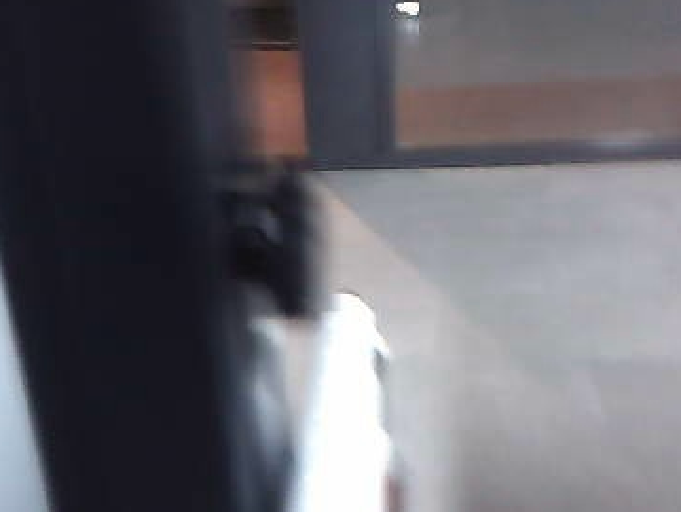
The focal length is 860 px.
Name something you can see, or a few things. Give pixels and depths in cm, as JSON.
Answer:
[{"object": "blurred pen", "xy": [332, 493], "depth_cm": 14.2}]

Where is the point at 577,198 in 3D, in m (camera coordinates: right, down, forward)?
(0.673, -0.165, 2.565)

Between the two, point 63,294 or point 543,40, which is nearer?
point 63,294

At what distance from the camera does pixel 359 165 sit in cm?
272.2

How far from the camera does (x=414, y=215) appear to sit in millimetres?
2500

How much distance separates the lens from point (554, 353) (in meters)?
1.789

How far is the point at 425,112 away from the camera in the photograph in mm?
2690

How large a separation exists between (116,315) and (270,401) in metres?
0.030

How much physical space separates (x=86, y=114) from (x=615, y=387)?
1.684m

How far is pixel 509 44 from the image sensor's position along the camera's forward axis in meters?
2.615

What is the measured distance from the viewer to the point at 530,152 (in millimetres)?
2738

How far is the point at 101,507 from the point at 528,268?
2.090 meters

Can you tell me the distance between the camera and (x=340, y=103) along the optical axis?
2.650 m

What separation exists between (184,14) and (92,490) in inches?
2.79

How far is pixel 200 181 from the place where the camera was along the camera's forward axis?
10.5 centimetres

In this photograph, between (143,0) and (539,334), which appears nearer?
(143,0)

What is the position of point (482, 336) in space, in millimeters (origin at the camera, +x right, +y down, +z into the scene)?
(298, 170, 1864)

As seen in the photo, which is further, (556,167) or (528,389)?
(556,167)
